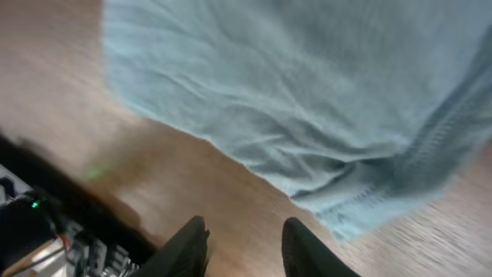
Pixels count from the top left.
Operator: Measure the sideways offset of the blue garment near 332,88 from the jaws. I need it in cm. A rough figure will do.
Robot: right 5
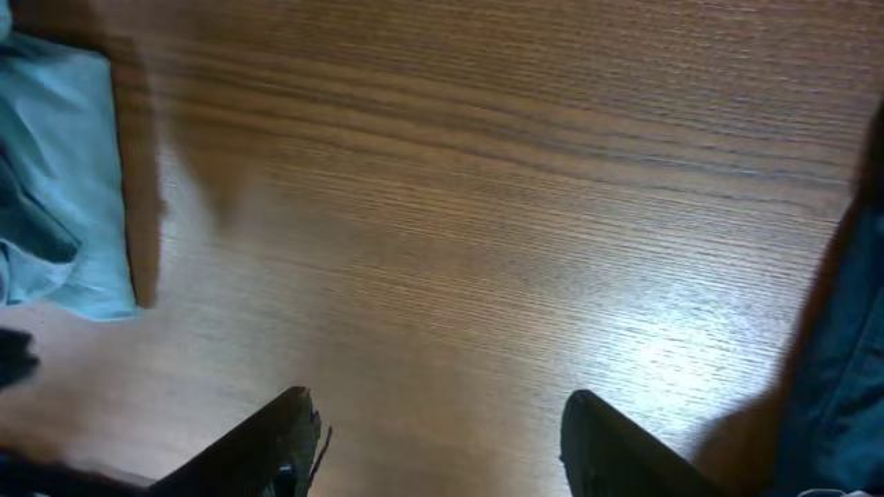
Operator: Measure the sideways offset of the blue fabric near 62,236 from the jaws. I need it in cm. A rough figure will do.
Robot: left 20
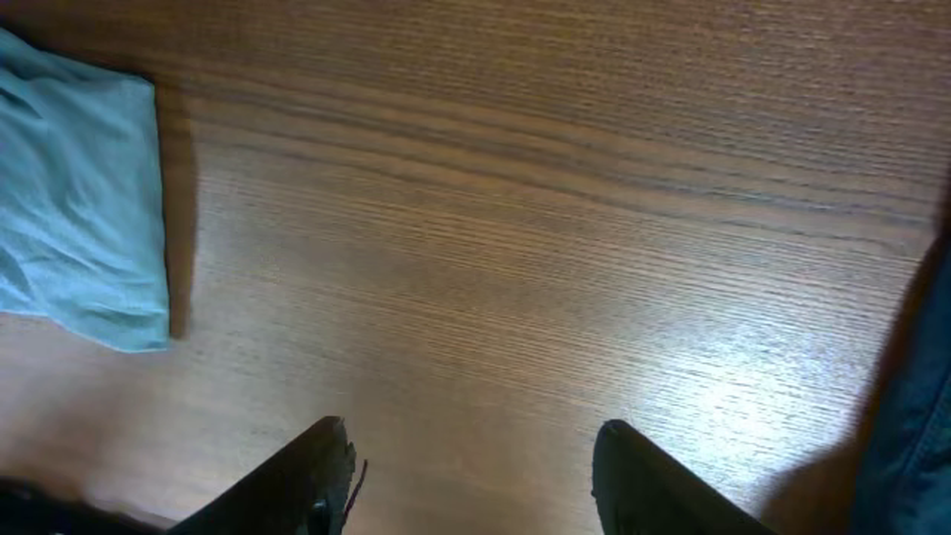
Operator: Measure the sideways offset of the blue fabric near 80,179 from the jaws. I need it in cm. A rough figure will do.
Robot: left 19
